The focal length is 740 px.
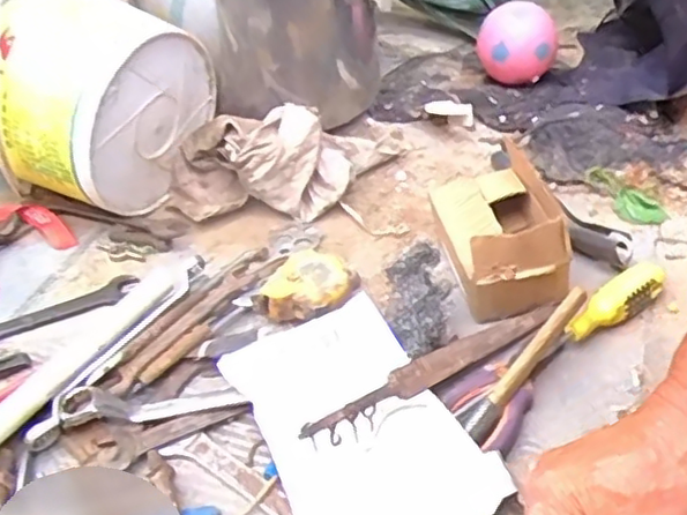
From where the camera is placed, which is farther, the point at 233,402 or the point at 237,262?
the point at 237,262

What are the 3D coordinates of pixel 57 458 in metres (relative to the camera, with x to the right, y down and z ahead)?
(-0.190, 0.134, 0.506)

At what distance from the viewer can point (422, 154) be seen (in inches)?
30.53

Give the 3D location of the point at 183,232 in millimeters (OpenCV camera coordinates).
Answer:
(-142, -22, 668)

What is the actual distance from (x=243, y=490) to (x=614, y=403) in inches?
10.45

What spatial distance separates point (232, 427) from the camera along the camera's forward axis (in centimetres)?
52.2

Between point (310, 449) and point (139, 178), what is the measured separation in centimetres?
32.3

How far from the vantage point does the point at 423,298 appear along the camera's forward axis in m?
0.534

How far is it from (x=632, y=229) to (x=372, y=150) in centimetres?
26.1

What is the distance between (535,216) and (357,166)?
7.28 inches

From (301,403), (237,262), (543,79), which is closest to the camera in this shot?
(301,403)

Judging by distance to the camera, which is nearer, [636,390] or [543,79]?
[636,390]

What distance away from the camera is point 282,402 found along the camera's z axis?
1.585 feet

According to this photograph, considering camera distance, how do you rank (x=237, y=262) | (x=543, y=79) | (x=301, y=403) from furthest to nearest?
(x=543, y=79)
(x=237, y=262)
(x=301, y=403)

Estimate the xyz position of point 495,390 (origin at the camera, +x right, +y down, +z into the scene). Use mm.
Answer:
(104, 91, 505)

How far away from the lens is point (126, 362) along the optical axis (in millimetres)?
541

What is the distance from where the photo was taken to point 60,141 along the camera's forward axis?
1.926ft

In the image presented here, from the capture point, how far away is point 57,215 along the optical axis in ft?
2.236

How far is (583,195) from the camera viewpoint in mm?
713

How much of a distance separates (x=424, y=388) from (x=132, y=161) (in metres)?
0.325

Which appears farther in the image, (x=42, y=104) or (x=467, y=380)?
(x=42, y=104)

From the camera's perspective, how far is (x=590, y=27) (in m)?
0.975

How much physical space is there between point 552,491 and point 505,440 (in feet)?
0.584
